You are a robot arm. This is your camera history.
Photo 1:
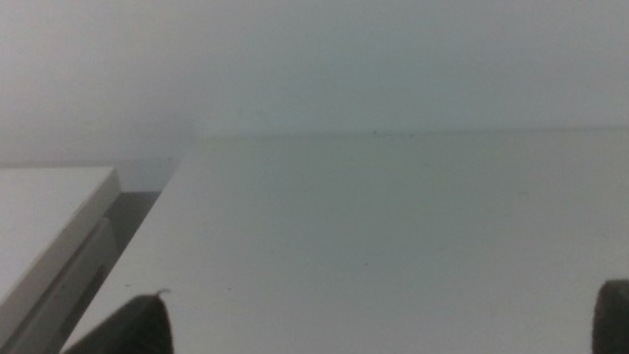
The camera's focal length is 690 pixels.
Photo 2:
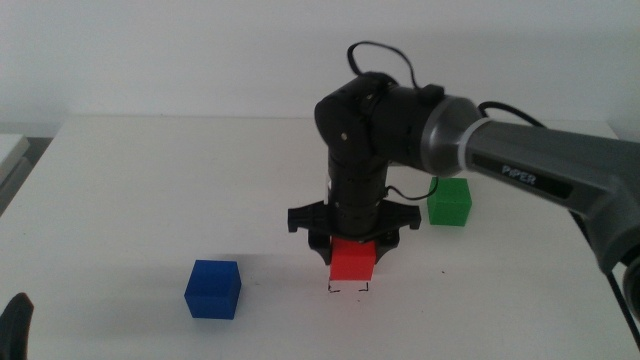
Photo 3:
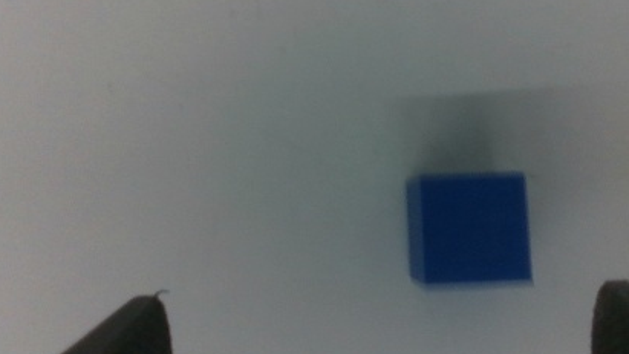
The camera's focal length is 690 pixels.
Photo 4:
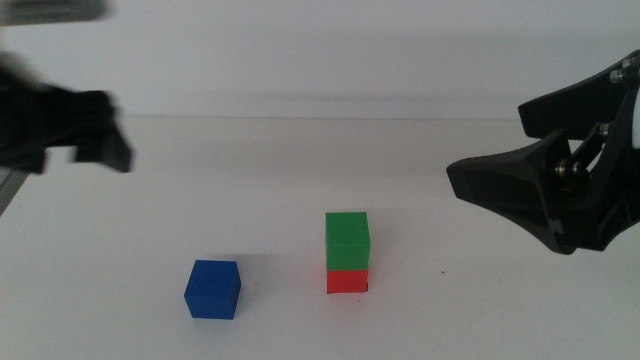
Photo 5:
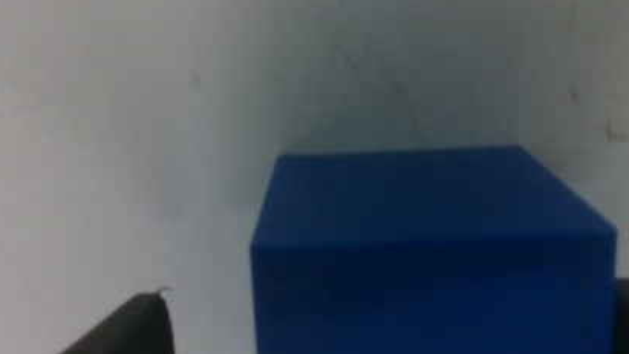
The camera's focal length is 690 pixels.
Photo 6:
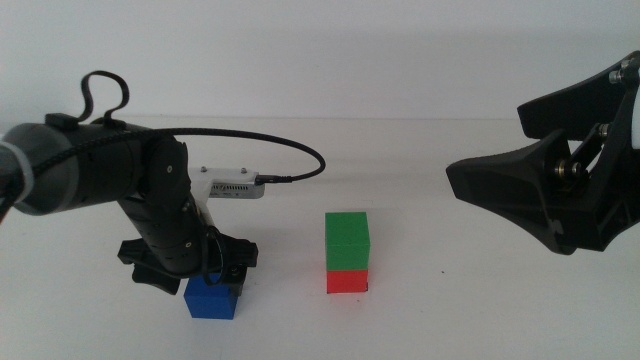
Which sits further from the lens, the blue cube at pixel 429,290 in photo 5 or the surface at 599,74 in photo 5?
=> The surface at 599,74 in photo 5
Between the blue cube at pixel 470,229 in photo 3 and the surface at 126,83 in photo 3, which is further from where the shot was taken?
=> The surface at 126,83 in photo 3
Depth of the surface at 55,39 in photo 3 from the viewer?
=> 0.375m
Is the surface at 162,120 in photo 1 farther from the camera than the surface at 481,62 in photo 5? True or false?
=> True
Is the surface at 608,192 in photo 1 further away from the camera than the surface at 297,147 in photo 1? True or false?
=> False
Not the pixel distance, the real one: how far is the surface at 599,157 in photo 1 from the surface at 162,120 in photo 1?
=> 0.395m
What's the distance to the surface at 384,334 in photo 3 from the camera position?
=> 0.365m
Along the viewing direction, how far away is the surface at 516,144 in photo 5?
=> 0.140m
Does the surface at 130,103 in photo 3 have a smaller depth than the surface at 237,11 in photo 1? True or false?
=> True
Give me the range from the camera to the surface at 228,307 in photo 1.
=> 0.435m
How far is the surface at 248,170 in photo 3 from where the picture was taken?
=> 0.371m
